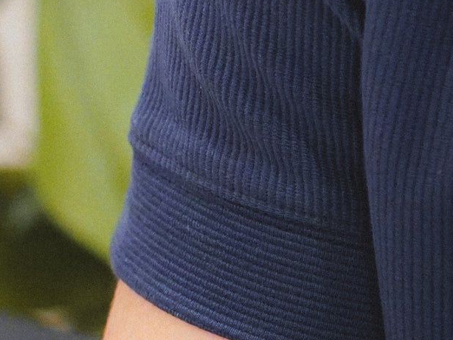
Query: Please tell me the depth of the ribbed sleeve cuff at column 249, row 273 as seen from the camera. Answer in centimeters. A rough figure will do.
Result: 66 cm from the camera.
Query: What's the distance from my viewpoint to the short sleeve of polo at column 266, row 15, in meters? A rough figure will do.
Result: Close to 0.65 m.
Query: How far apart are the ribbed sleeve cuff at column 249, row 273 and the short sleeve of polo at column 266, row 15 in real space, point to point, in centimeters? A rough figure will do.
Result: roughly 7 cm
